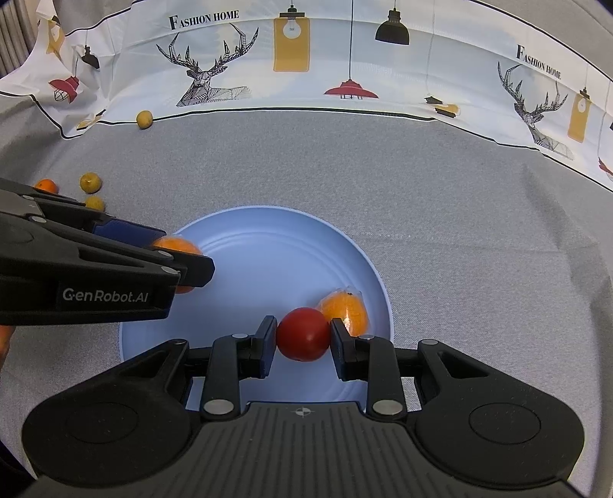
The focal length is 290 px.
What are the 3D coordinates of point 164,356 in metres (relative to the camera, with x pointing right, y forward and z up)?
(-0.045, 0.081, -0.032)

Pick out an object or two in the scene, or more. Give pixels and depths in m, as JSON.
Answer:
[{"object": "tomato", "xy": [303, 334], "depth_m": 0.130}]

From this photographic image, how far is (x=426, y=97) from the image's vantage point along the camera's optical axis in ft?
1.251

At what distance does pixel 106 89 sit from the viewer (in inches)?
16.28

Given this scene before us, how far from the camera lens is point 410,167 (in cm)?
29.8

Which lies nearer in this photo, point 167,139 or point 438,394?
point 438,394

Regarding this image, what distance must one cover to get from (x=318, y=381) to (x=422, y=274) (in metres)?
0.126

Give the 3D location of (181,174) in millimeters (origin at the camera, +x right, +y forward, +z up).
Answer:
(-140, 297, 94)

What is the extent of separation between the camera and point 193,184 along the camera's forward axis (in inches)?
11.36

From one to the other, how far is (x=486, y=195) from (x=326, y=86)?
11.19 inches

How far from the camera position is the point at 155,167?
304 millimetres

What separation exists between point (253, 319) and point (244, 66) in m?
0.433

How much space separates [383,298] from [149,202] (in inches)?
10.08

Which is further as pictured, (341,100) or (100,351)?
(341,100)

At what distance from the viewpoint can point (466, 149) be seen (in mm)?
318

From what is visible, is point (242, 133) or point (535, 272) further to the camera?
point (242, 133)

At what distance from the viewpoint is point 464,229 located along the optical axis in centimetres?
25.7

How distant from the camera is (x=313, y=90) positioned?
0.383 m
